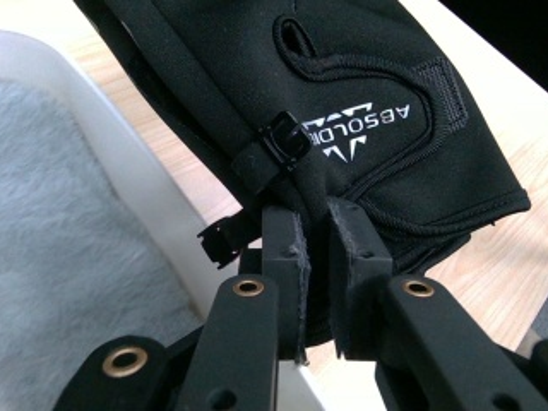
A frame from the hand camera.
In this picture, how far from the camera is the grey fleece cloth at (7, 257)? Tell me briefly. The z-distance from the camera to the grey fleece cloth at (7, 257) is 0.160 metres.
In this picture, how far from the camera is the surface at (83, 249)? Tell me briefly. The z-distance from the camera to the surface at (83, 249) is 0.169 metres.
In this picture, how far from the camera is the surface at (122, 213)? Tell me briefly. The z-distance from the camera to the surface at (122, 213) is 0.194 metres.
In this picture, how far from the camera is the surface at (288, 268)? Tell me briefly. The z-distance from the camera to the surface at (288, 268) is 0.076 metres.
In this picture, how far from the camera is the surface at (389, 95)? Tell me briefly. The z-distance from the camera to the surface at (389, 95) is 0.104 metres.
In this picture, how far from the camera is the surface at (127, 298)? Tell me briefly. The z-distance from the camera to the surface at (127, 298) is 0.167 metres.
